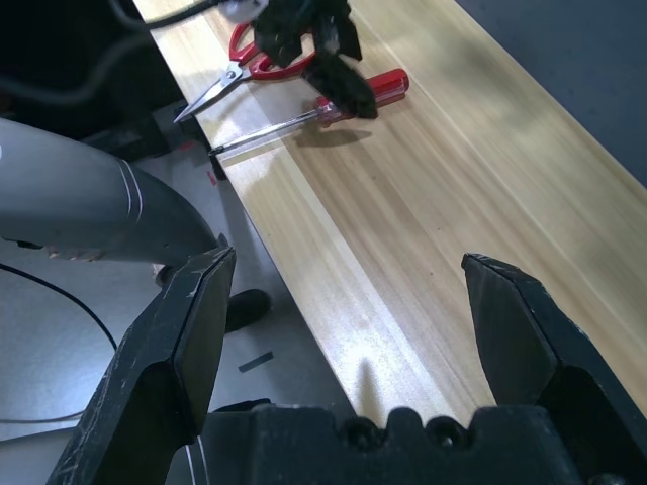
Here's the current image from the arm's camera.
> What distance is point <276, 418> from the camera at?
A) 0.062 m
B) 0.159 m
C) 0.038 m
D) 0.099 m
A) 0.062 m
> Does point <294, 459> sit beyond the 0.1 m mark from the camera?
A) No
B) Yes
A) No
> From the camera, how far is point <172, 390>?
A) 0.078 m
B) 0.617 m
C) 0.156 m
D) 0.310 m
A) 0.078 m
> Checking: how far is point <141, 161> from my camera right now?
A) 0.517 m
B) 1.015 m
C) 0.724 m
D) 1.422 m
B) 1.015 m
